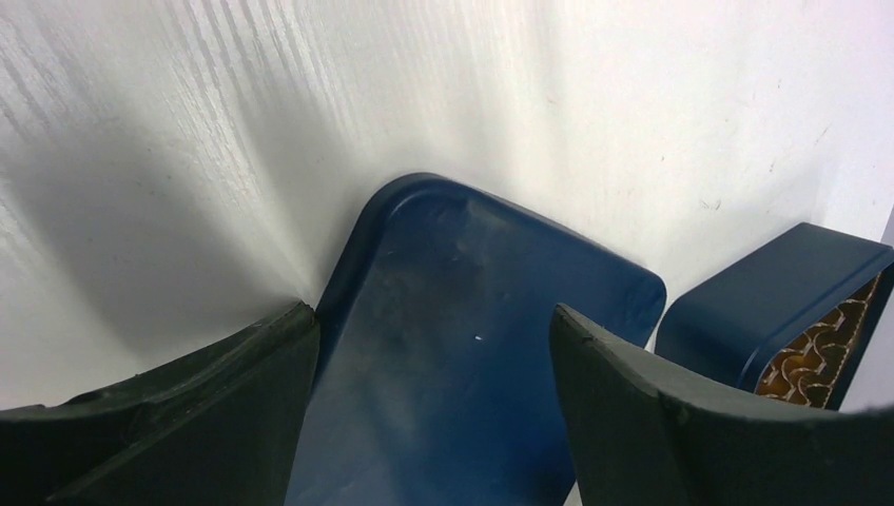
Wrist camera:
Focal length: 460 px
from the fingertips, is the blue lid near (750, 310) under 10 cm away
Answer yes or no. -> No
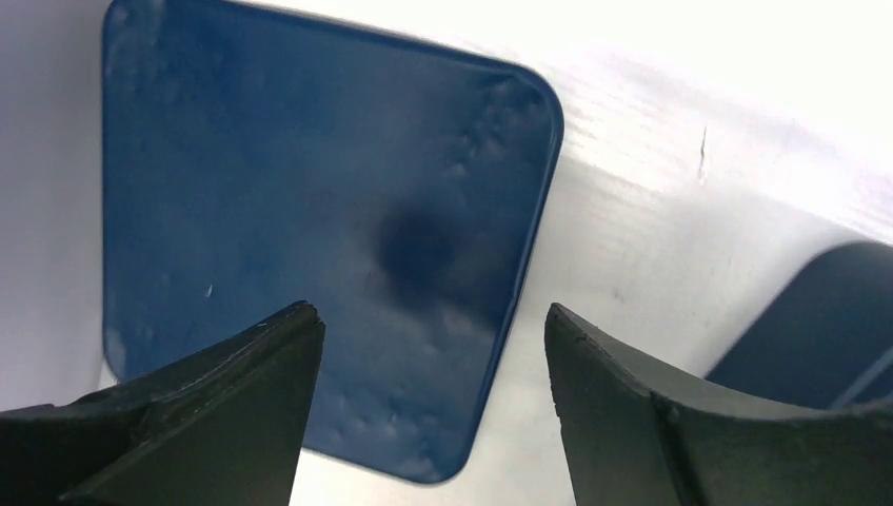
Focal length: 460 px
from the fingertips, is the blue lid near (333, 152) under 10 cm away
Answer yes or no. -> Yes
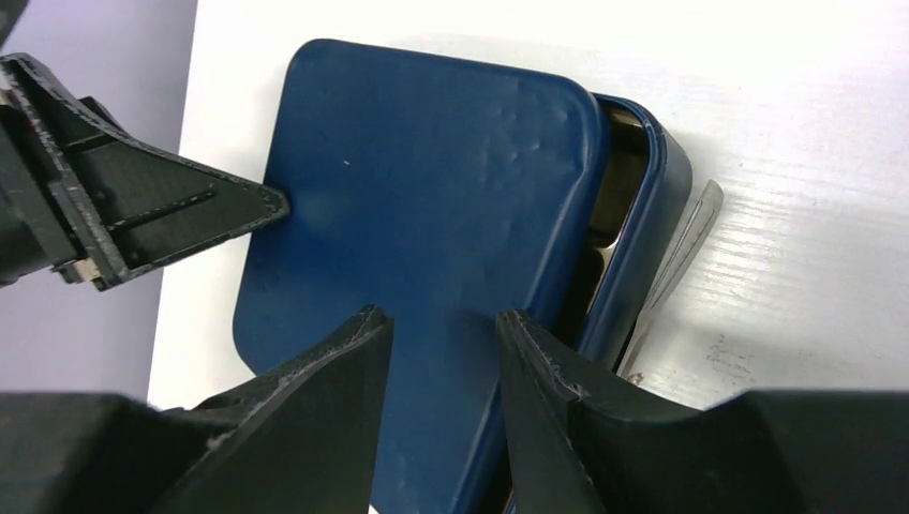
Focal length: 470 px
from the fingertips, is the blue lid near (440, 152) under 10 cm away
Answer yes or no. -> Yes
